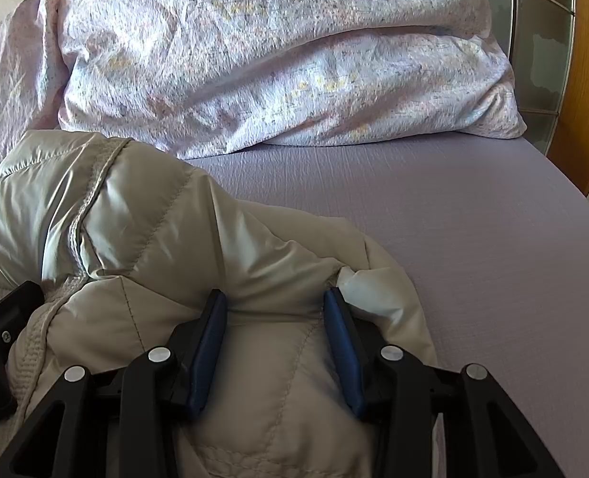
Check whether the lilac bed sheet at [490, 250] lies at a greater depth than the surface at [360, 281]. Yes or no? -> yes
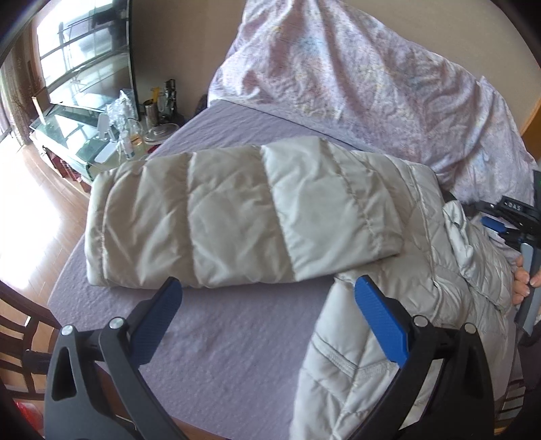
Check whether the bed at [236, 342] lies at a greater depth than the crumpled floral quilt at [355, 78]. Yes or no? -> no
